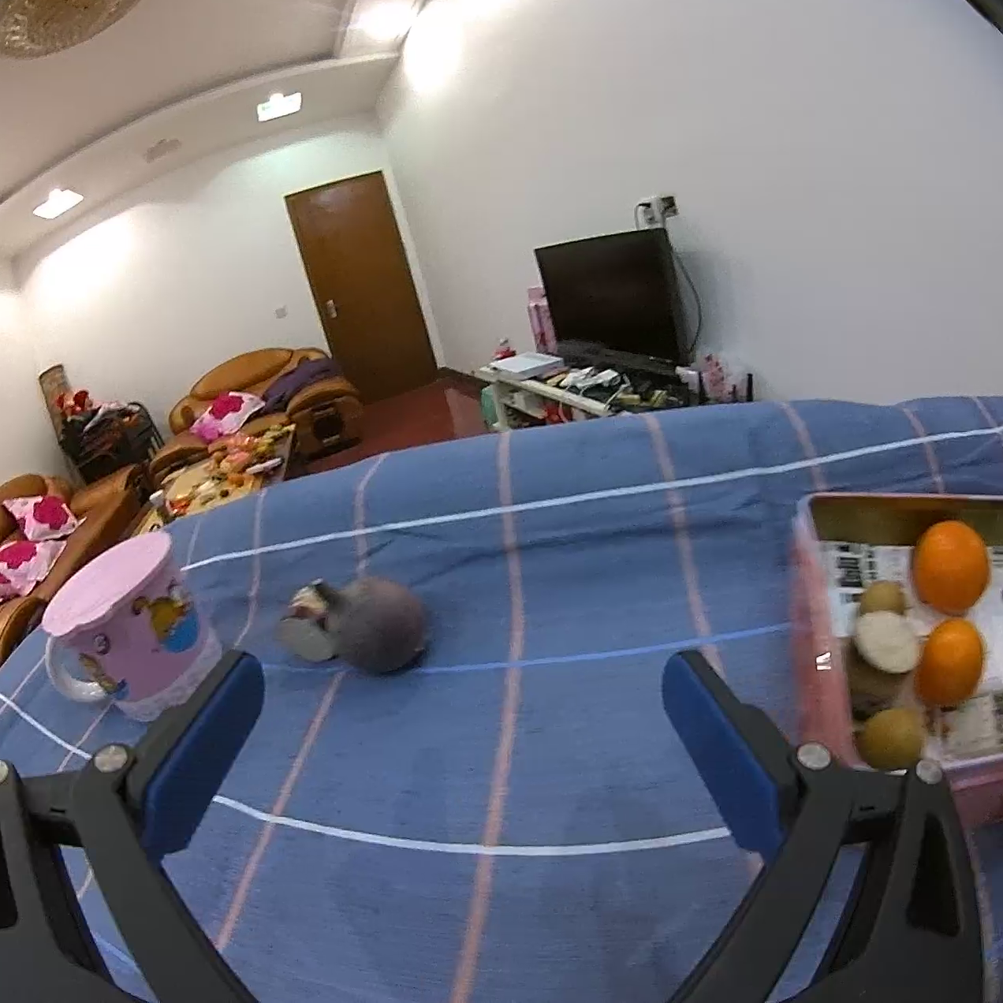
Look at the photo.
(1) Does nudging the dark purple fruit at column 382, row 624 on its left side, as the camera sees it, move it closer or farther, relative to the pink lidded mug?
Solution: farther
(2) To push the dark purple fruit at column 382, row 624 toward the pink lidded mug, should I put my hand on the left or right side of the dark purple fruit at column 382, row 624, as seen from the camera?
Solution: right
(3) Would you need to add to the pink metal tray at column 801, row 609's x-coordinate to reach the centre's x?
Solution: no
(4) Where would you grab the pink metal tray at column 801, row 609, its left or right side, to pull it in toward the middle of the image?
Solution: left
